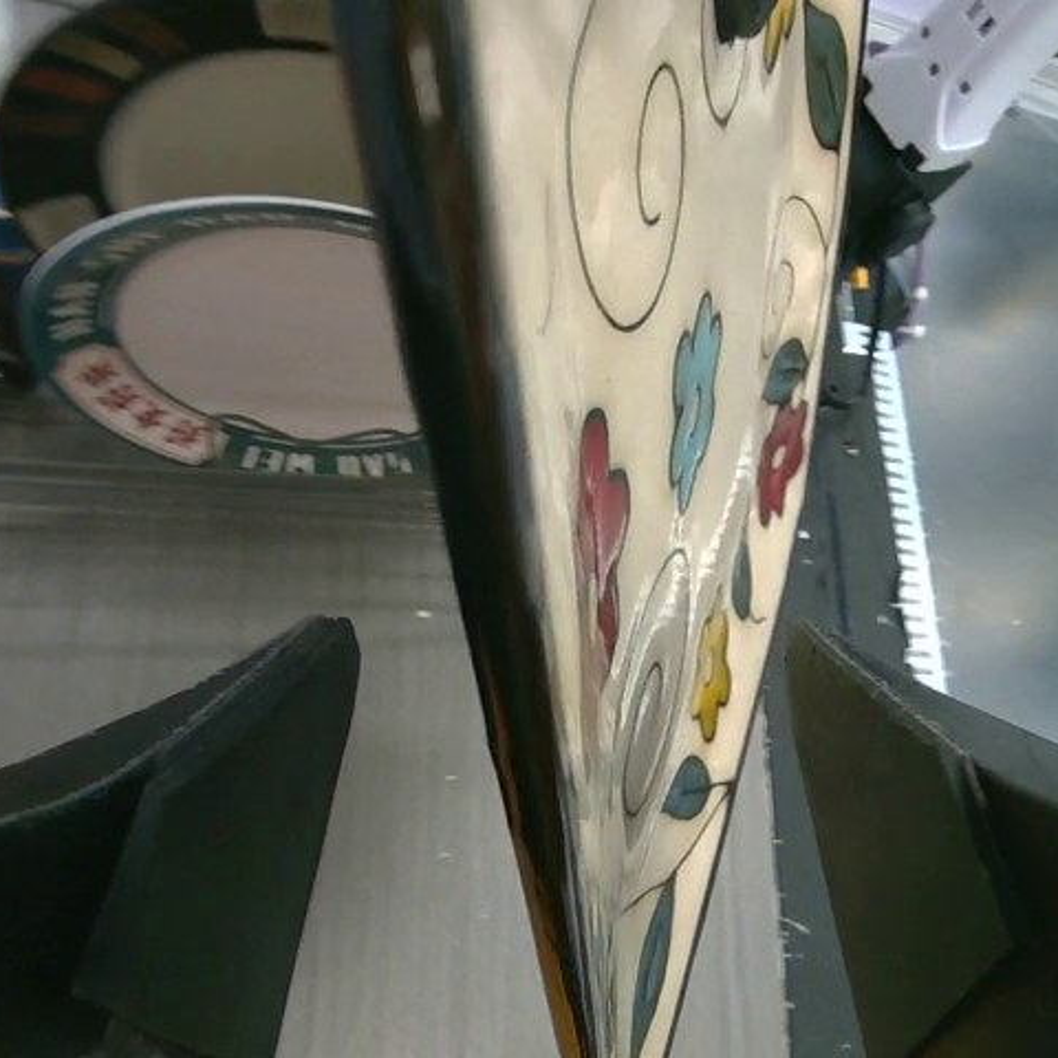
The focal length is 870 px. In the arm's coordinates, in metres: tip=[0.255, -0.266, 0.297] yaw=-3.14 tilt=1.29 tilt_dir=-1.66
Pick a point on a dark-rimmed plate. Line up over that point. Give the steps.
Dark-rimmed plate: at (192, 122)
Spot straight below the gripper: (568, 639)
Error right in the picture ≈ -0.103 m
Error up in the picture ≈ 0.203 m
Picture right, in the arm's axes = (cos(yaw), sin(yaw)) = (cos(-3.14), sin(-3.14)) = (-1.000, -0.002)
Picture up, in the arm's axes = (-sin(yaw), cos(yaw)) = (0.002, -1.000)
Move = error right · picture right + error up · picture up = -0.103 · (-1.000, -0.002) + 0.203 · (0.002, -1.000) = (0.103, -0.203) m
New position = tip + move = (0.255, -0.266) + (0.103, -0.203) = (0.358, -0.469) m
Distance to move = √(0.103² + (-0.203)²) = 0.228 m
Lined up to begin with (within 0.02 m)? 0.228 ≥ 0.02, so no
